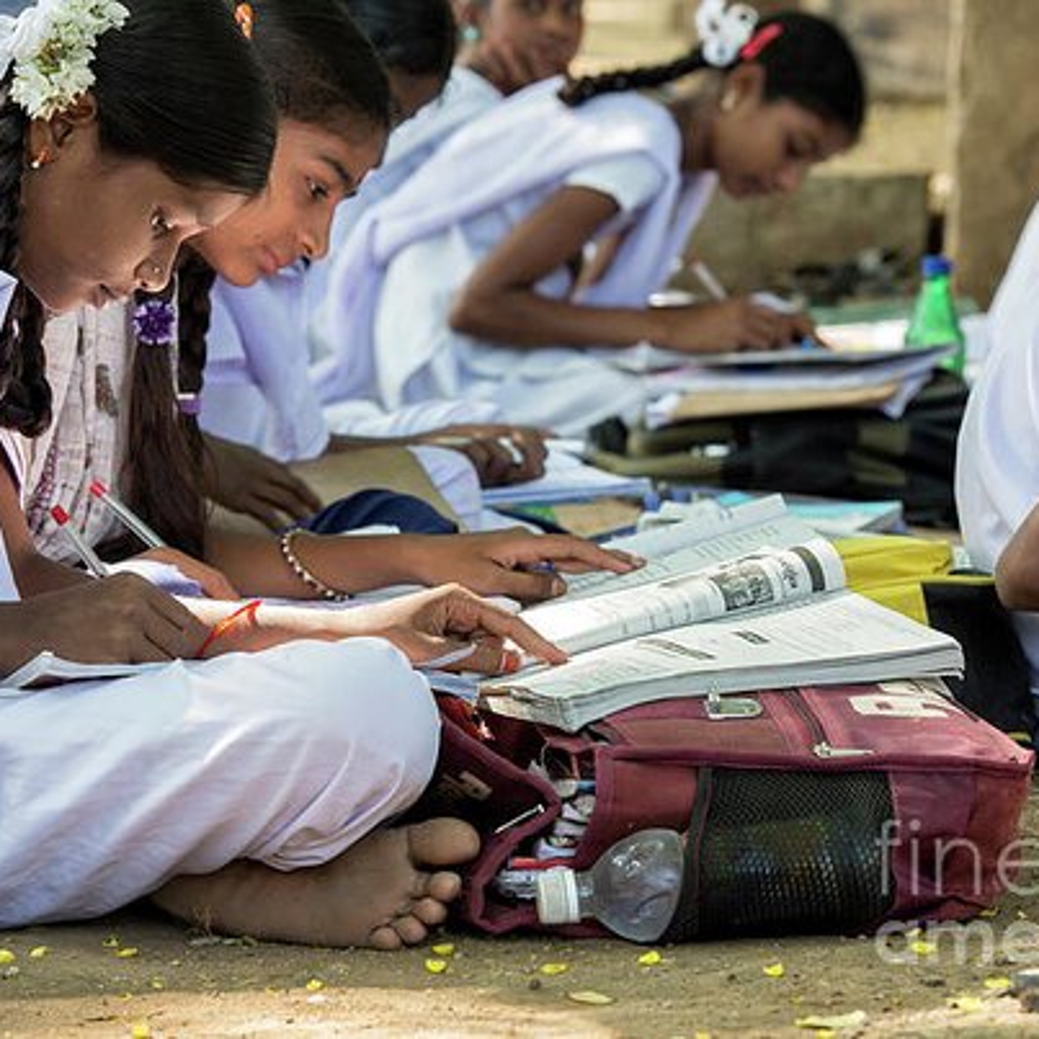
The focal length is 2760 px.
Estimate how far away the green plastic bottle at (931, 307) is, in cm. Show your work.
Endpoints: (942, 254), (942, 367)
Physical span ≈ 26.2 cm
Span in pixels = 367 − 254 = 113 px
Distance = focal length × physical span ÷ span in pixels = 2760 × 26.2 ÷ 113 = 639.9 cm
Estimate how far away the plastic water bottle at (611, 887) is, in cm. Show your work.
Endpoints: (533, 886), (682, 886)
Physical span ≈ 16.6 cm
Span in pixels = 682 − 533 = 149 px
Distance = focal length × physical span ÷ span in pixels = 2760 × 16.6 ÷ 149 = 307.5 cm
